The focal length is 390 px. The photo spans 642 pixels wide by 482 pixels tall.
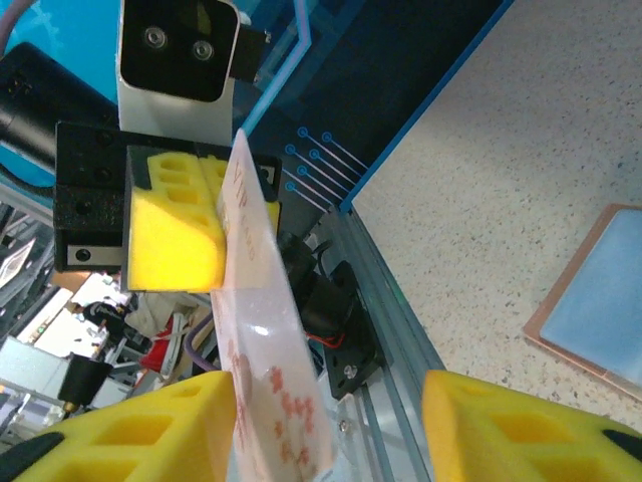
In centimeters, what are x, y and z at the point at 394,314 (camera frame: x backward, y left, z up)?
(-39.9, -7.3, -7.1)

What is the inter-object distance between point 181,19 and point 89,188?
7.7cm

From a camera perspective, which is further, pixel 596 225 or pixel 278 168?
pixel 596 225

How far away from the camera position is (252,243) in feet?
0.317

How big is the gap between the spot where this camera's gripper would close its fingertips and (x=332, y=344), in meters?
0.345

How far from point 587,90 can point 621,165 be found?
0.107 m

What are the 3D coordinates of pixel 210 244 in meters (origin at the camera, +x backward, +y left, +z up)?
(-0.114, 0.033, 0.000)

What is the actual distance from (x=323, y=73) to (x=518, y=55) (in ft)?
0.980

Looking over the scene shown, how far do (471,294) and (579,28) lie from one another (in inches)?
12.18

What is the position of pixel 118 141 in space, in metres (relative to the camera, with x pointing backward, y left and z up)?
(-0.161, 0.084, 0.043)

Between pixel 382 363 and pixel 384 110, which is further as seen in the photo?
pixel 384 110

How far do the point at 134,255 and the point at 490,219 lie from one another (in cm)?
31.8

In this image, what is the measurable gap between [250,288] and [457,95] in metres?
0.547

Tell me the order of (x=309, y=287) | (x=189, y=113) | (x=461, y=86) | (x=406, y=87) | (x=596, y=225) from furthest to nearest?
(x=406, y=87) → (x=461, y=86) → (x=309, y=287) → (x=596, y=225) → (x=189, y=113)

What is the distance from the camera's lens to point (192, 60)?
16.2 centimetres

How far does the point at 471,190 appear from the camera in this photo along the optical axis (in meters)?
0.405

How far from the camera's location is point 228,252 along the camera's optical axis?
0.373ft

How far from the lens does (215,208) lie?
128 millimetres

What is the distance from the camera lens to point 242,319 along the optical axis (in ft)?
0.334

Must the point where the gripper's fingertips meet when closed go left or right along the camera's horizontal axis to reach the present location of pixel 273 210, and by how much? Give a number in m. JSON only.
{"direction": "left", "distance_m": 0.019}

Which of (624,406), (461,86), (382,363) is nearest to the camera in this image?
(624,406)

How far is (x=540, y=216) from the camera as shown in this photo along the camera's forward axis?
12.21 inches

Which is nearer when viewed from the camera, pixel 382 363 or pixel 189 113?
pixel 189 113

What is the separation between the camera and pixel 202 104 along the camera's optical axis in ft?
0.570

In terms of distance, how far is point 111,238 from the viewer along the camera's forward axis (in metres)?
0.175

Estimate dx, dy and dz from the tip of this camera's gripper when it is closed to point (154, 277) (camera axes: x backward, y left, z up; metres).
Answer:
(-0.028, 0.053, 0.025)

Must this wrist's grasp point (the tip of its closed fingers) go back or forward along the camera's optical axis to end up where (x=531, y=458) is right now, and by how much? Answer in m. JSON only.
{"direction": "back", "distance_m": 0.037}
